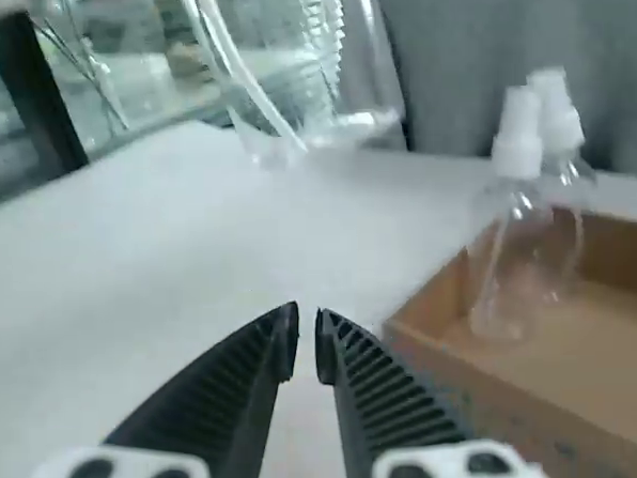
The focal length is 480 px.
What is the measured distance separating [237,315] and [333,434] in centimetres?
13.2

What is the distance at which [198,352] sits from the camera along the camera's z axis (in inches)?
13.30

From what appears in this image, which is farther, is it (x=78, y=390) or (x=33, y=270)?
(x=33, y=270)

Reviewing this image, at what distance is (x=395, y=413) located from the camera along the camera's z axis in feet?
0.303

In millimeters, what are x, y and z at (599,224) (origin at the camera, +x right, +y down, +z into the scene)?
(182, -10, 309)

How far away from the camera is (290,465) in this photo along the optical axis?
252 millimetres

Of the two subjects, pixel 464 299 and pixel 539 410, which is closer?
pixel 539 410

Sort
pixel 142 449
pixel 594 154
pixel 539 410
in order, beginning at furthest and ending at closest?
pixel 594 154 > pixel 539 410 > pixel 142 449

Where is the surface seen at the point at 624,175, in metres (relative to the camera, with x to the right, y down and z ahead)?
(0.281, -0.058, 0.437)

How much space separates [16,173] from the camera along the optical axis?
65.2cm

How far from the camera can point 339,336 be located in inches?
4.88

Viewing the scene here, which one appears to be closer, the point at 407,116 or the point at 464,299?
the point at 464,299

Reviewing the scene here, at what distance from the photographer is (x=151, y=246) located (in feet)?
1.575

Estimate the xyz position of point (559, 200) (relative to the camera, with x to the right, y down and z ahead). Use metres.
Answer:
(0.144, -0.023, 0.286)

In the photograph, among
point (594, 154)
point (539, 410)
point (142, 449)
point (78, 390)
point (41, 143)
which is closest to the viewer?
point (142, 449)

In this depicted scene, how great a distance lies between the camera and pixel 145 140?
77.6 cm

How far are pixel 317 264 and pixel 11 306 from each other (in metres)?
0.269

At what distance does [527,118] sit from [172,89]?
668mm

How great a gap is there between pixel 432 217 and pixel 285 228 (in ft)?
0.463

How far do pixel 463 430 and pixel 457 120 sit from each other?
0.475 metres

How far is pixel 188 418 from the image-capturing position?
0.089 metres

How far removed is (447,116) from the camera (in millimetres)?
518

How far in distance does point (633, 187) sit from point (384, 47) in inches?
10.79
